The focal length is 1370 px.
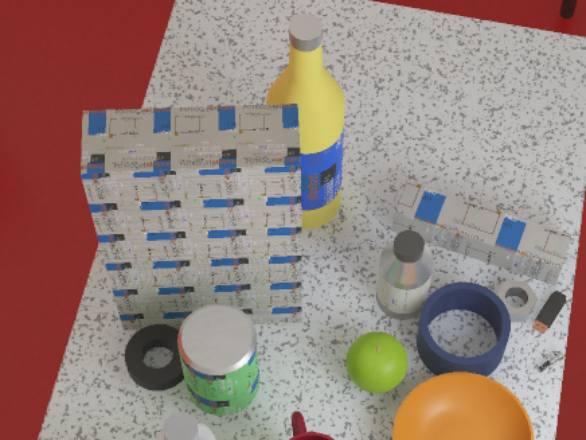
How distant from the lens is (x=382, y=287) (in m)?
1.385

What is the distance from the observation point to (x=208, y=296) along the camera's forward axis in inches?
53.49

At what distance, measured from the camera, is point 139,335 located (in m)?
1.393

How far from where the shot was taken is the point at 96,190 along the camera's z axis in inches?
46.30

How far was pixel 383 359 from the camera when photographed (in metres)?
1.337

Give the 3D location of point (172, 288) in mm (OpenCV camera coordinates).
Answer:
(-117, 67, 1340)

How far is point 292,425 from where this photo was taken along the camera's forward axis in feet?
4.325

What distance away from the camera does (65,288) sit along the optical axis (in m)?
2.381

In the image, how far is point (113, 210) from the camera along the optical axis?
120.6 cm

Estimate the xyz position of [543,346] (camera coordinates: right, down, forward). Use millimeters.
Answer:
(259, 131, 1404)

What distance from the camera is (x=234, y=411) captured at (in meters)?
1.360

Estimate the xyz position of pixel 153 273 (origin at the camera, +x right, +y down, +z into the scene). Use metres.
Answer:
(-0.132, 0.051, 1.312)
